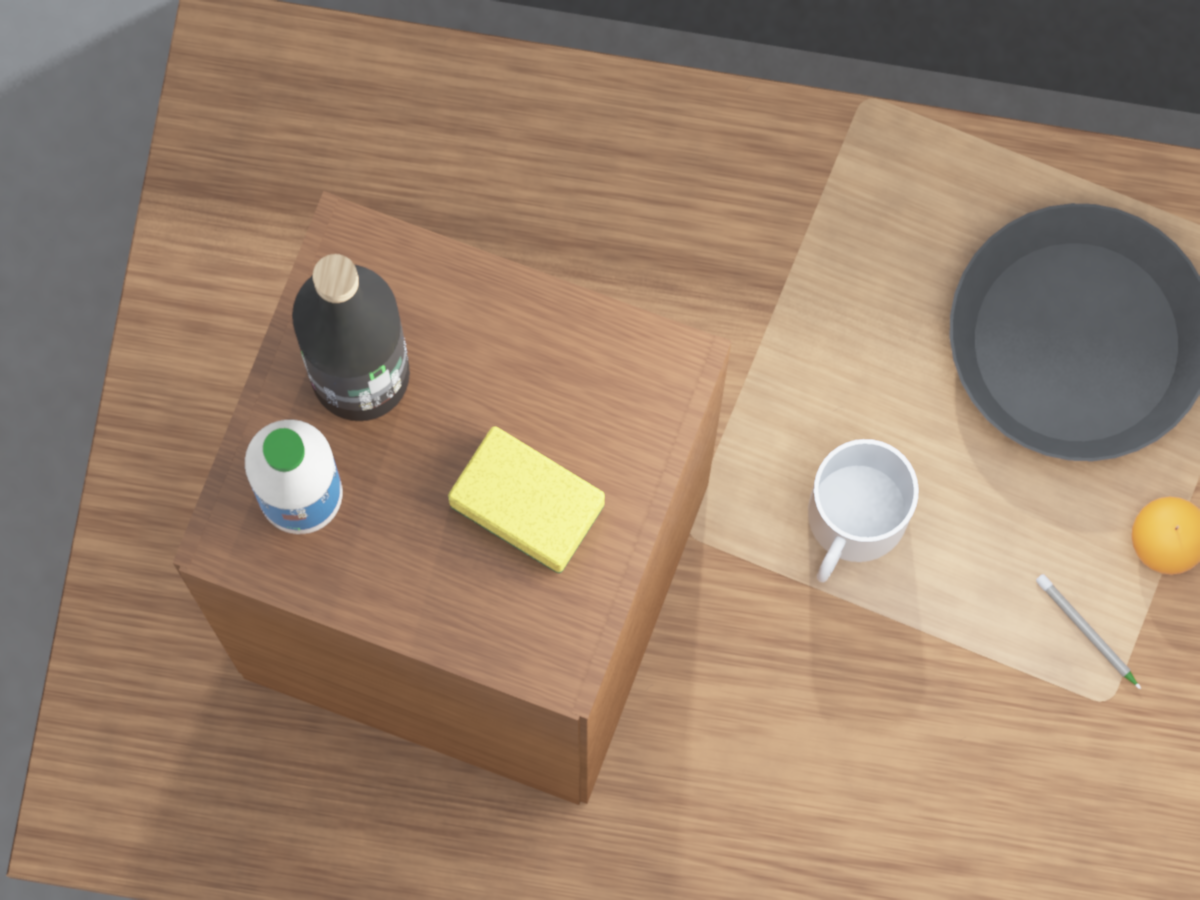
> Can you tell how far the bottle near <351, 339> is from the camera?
about 2.73 meters
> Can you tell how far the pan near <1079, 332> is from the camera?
about 3.53 meters
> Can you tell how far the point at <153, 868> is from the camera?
about 3.43 meters
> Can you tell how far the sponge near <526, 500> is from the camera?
about 2.88 meters
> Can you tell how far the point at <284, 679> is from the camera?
about 3.35 meters
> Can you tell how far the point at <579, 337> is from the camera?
about 2.95 meters
